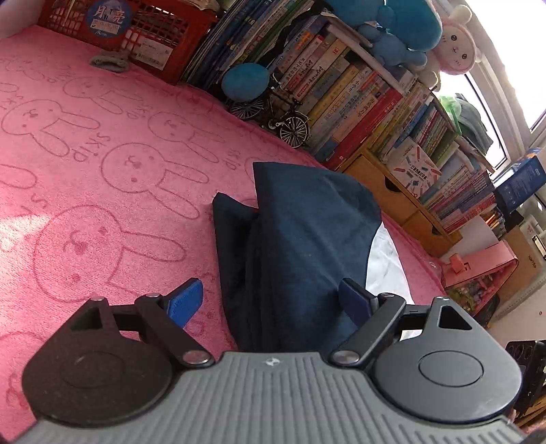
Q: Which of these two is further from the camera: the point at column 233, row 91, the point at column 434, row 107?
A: the point at column 434, row 107
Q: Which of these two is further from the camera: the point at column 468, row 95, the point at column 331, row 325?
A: the point at column 468, row 95
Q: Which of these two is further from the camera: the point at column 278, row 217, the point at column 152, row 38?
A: the point at column 152, row 38
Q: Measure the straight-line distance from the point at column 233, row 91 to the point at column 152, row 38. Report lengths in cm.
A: 17.5 centimeters
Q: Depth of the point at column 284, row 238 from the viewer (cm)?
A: 16.0 centimeters
